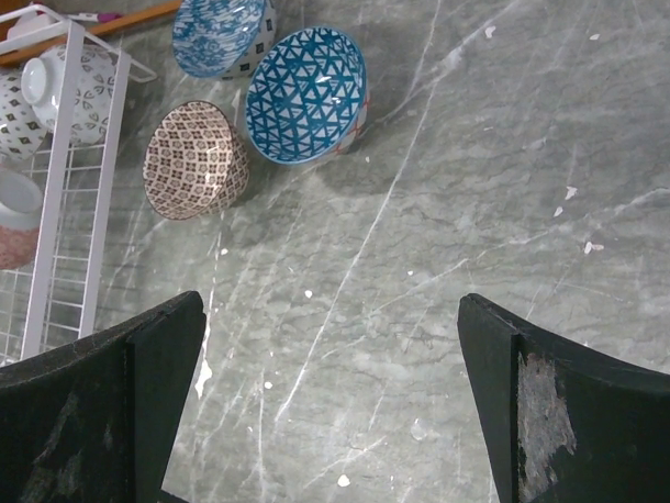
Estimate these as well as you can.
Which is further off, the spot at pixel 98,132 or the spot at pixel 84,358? spot at pixel 98,132
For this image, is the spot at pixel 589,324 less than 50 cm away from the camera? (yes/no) Yes
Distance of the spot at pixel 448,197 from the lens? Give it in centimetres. 34.1
